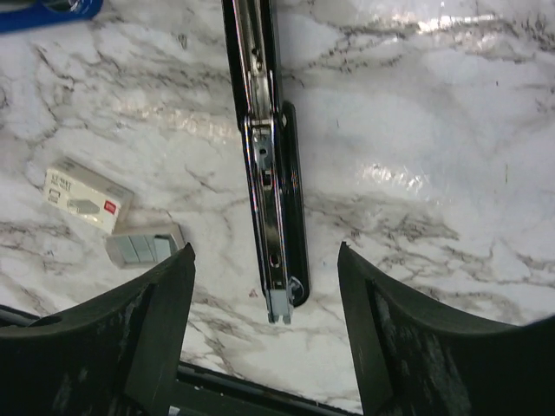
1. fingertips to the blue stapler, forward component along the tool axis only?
12 centimeters
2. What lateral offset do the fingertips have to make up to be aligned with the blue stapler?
14 centimeters left
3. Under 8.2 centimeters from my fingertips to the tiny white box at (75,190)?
No
